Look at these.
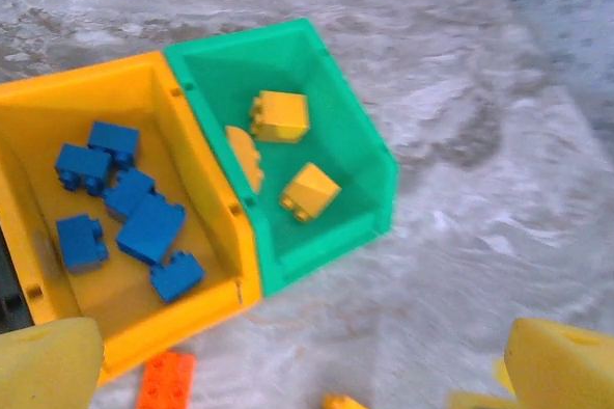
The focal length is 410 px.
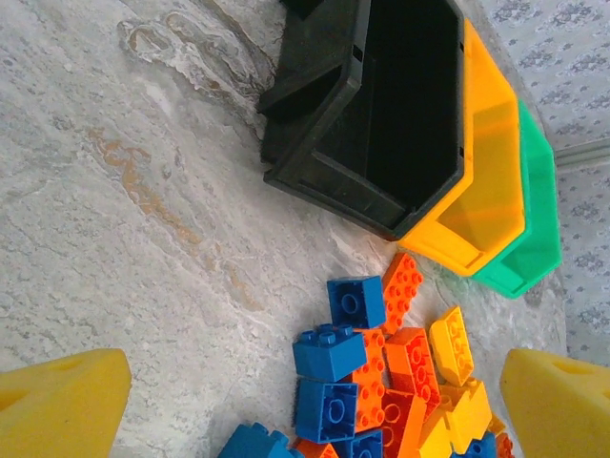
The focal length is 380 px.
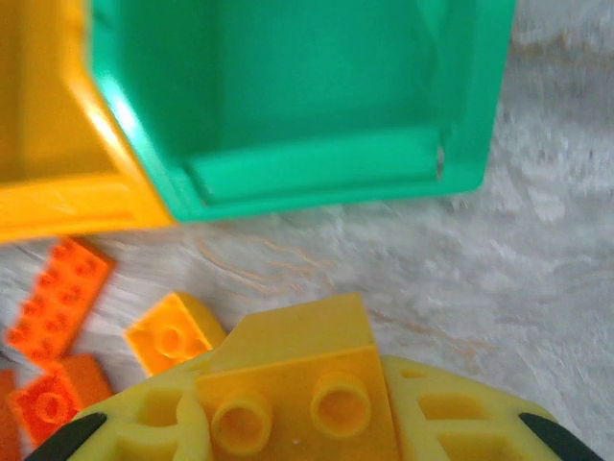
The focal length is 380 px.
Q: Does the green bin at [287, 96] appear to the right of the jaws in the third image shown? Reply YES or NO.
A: NO
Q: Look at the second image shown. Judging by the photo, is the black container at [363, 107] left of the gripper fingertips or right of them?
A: Right
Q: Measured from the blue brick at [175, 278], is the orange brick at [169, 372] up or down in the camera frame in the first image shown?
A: Down
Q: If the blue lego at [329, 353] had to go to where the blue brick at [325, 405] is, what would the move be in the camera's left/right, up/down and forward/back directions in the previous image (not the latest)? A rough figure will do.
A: Left 0 cm / down 3 cm / forward 1 cm
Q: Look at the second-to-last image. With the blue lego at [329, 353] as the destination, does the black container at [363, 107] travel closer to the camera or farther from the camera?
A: Closer
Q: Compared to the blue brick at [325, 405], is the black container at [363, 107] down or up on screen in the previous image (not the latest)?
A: Up
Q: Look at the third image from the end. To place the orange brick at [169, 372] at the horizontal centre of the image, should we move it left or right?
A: Right
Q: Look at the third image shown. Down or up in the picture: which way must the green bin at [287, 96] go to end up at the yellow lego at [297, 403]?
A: Down
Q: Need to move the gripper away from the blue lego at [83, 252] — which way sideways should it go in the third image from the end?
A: Right
